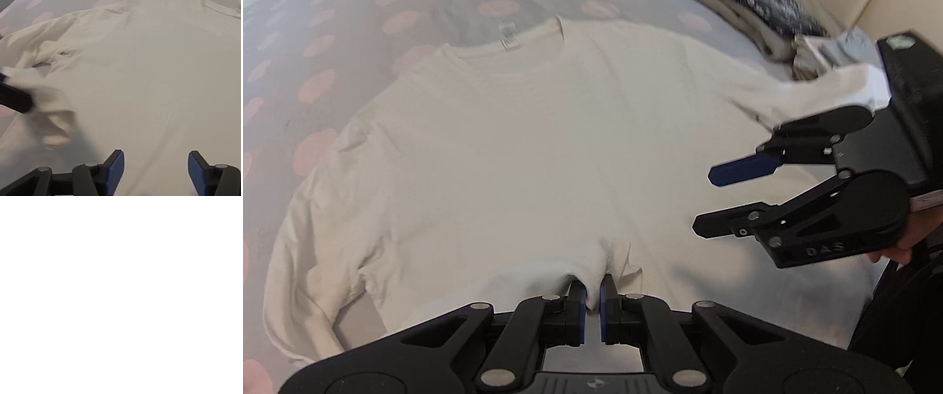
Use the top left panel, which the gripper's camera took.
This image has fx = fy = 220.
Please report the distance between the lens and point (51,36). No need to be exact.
18 inches

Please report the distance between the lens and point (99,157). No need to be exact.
10 inches

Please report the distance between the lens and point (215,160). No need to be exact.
9 inches

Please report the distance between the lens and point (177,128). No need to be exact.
10 inches

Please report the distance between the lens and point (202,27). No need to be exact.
14 inches

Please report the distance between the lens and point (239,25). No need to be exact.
13 inches

